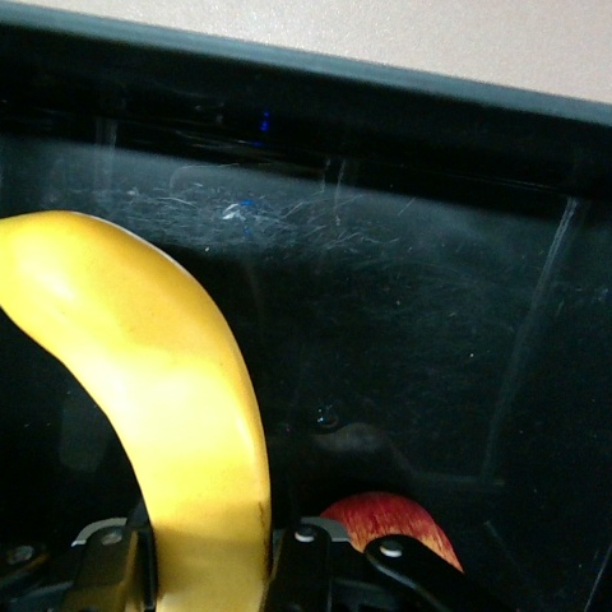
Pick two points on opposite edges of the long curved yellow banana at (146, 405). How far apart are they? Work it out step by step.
True size: about 10.8 cm
Opposite edges: (4, 219), (268, 563)
Apparent size = sqrt((268 - 4)^2 + (563 - 219)^2) = 434 px
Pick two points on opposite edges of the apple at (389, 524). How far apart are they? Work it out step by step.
True size: about 4.9 cm
Opposite edges: (324, 512), (446, 536)
Apparent size = sqrt((446 - 324)^2 + (536 - 512)^2) = 124 px
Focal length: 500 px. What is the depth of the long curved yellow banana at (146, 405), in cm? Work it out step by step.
Distance from the camera = focal length * true size / apparent size = 500 * 10.8 / 434 = 12.4 cm
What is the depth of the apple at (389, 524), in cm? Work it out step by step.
Distance from the camera = focal length * true size / apparent size = 500 * 4.9 / 124 = 19.8 cm
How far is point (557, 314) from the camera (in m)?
0.21
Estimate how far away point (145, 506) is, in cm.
13.2
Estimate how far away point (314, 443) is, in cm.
22.5
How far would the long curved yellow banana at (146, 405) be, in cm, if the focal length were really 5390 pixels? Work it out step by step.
Distance from the camera = focal length * true size / apparent size = 5390 * 10.8 / 434 = 134.1 cm
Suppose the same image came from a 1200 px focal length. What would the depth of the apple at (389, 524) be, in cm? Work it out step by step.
Distance from the camera = focal length * true size / apparent size = 1200 * 4.9 / 124 = 47.4 cm
